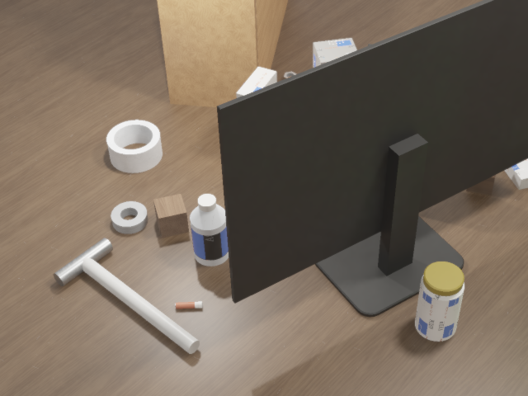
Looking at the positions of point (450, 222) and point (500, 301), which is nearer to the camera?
point (500, 301)

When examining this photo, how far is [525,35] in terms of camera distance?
53.58 inches

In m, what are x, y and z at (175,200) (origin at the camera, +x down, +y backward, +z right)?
(0.005, -1.597, -0.158)

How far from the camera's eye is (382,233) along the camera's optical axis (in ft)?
4.797

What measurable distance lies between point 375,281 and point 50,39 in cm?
102.3

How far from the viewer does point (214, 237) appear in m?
1.501

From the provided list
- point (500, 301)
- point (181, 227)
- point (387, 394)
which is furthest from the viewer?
point (181, 227)

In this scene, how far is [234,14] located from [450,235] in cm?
58.1

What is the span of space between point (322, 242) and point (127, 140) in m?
0.561

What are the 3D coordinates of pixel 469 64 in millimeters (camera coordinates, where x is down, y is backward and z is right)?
(-198, -1327, 304)

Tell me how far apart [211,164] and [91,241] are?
11.34 inches

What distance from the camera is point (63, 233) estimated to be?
161.7 centimetres

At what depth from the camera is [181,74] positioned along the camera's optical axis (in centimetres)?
182.4

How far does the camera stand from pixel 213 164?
5.710ft

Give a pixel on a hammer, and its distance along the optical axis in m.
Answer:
(124, 293), 1.479 m

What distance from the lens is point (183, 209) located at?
5.188ft

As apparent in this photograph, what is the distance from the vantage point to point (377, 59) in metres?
1.209
